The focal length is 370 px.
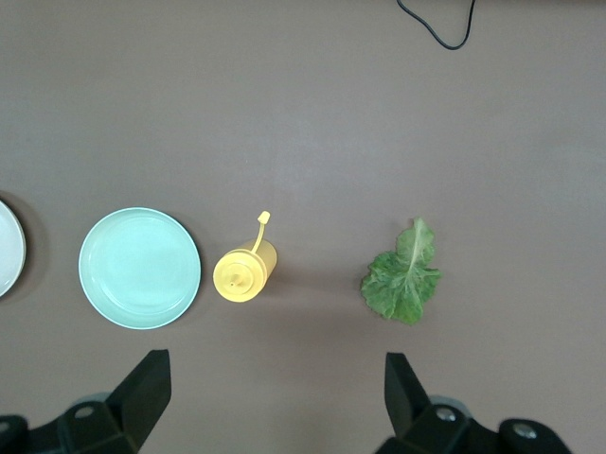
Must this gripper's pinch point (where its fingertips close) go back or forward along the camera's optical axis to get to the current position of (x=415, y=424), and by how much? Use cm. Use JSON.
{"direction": "back", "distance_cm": 6.0}

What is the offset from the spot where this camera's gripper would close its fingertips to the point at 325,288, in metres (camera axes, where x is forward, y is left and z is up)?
(0.441, -0.043, -0.038)

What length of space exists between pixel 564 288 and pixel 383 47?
1.609 feet

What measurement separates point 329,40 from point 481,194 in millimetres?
347

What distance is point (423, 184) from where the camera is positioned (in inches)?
23.27

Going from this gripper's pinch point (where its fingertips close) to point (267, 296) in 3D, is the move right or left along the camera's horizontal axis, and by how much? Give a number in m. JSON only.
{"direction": "left", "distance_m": 0.052}

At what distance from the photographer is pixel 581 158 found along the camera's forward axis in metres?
0.583

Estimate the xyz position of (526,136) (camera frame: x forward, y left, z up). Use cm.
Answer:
(58.2, -35.5, 14.8)

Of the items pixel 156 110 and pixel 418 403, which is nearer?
pixel 418 403

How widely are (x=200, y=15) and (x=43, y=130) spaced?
32.0cm

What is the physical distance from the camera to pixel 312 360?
0.613m

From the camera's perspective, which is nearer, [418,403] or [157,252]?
[418,403]

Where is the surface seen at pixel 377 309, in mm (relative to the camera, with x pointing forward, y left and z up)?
(601, -118, -133)

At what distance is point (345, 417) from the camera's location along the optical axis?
0.619 meters

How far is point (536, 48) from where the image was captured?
1.883 ft

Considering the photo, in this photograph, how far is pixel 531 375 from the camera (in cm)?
60.6

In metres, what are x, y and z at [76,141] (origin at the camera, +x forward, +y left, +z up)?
(0.597, 0.377, 0.144)

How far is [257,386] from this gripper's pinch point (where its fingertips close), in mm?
505

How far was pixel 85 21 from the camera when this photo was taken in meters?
0.584

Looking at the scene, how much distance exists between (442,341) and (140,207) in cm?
54.8

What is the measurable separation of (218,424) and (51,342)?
318 mm

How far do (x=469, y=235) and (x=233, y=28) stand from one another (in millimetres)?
504

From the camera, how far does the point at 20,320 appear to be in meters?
0.620

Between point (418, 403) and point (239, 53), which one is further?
point (239, 53)

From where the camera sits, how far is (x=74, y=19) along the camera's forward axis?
584 millimetres
